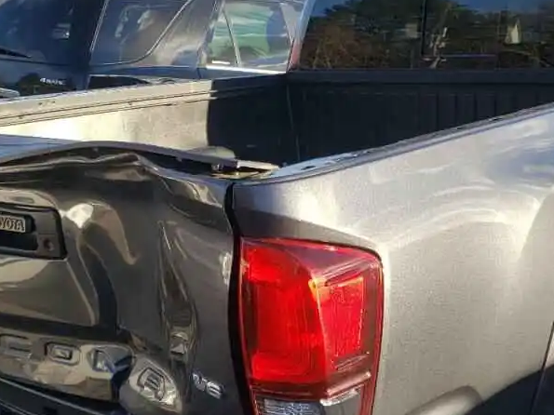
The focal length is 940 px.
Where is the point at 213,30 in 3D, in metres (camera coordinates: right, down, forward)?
(-0.49, -1.39, 7.62)

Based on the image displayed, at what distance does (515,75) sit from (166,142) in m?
1.52

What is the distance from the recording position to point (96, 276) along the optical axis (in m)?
2.25

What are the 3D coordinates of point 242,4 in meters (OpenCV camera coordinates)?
(-0.28, -1.67, 7.98)

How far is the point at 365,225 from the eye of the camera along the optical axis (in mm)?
1933

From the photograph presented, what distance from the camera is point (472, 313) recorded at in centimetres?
216

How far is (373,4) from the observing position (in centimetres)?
452

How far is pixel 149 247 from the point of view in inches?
82.9

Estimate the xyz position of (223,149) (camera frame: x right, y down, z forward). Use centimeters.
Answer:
(-24, -27, 444)

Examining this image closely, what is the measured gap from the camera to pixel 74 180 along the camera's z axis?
217 centimetres

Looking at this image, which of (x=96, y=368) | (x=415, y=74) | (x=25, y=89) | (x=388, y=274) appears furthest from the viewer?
(x=25, y=89)

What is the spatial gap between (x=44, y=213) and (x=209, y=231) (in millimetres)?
546

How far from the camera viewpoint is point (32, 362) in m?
2.50

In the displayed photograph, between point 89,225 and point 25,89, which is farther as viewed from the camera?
point 25,89

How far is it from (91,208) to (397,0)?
2.63m

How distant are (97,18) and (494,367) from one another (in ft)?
17.2

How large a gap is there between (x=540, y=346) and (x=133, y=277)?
104 cm

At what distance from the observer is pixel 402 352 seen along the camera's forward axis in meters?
1.98

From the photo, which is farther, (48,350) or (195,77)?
(195,77)

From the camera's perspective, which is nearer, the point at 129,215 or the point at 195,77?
the point at 129,215

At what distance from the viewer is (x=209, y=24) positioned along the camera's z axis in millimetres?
7594

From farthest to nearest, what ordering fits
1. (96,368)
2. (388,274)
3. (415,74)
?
(415,74)
(96,368)
(388,274)

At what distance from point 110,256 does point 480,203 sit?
2.87 ft
